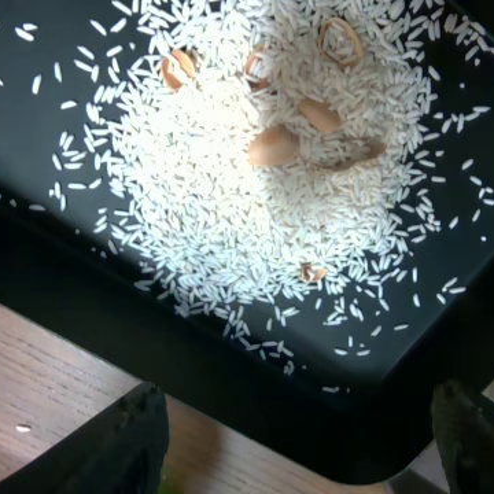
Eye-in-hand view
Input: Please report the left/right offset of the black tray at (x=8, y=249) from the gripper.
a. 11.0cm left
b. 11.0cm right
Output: a
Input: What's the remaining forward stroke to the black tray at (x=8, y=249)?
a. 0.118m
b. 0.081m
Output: b
